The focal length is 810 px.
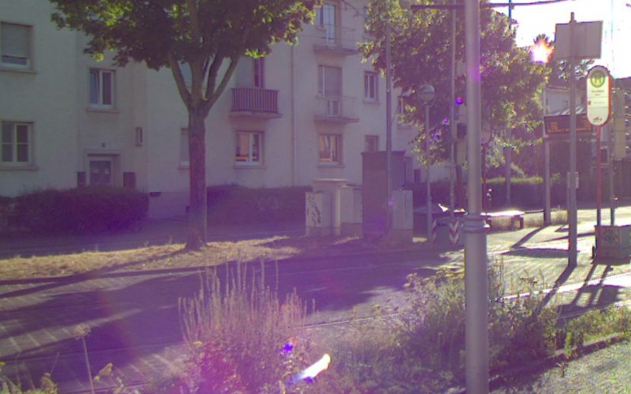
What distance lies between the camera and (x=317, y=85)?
3478cm

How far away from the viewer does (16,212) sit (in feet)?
70.2

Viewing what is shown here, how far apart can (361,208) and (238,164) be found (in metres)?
12.8

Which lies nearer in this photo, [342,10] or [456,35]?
[456,35]

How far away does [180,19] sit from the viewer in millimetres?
16199

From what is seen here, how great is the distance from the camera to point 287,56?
33560mm

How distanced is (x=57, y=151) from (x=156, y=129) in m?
3.70

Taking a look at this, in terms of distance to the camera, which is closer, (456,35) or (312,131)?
(456,35)

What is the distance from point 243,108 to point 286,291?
20.3 meters

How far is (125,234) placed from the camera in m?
22.6

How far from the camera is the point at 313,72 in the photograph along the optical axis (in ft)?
114

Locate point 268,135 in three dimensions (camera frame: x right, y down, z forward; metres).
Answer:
(-1.83, -2.39, 32.88)

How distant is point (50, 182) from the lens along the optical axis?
2644cm

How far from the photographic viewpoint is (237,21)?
60.2 ft

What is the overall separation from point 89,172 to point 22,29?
502 centimetres

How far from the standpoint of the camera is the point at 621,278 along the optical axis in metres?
12.3

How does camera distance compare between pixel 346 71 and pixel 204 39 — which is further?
pixel 346 71

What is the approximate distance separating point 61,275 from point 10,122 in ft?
45.9

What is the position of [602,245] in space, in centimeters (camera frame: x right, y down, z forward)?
(570, 93, 1558)

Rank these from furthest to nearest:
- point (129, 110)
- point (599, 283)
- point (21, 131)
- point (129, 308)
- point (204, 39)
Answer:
1. point (129, 110)
2. point (21, 131)
3. point (204, 39)
4. point (599, 283)
5. point (129, 308)

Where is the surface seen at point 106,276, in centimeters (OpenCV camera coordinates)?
(-330, 121, 1347)

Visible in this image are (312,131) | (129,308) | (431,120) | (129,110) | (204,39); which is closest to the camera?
(129,308)

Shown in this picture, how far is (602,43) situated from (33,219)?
15005 mm
